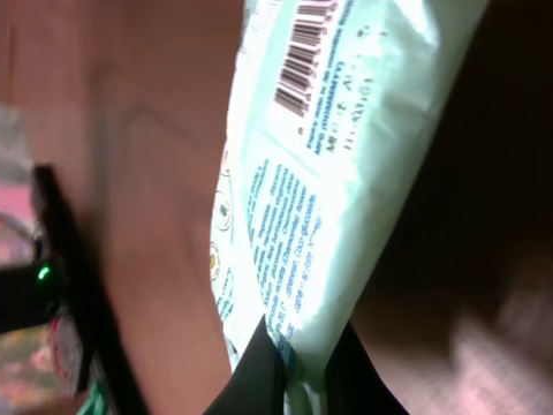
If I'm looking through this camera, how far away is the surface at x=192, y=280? About 21cm.
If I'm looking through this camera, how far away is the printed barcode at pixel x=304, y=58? About 7cm.
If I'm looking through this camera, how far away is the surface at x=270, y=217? About 8cm.
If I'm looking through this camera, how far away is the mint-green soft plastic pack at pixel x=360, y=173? About 6cm.
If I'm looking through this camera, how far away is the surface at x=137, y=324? About 28cm.
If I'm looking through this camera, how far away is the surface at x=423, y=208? About 10cm.
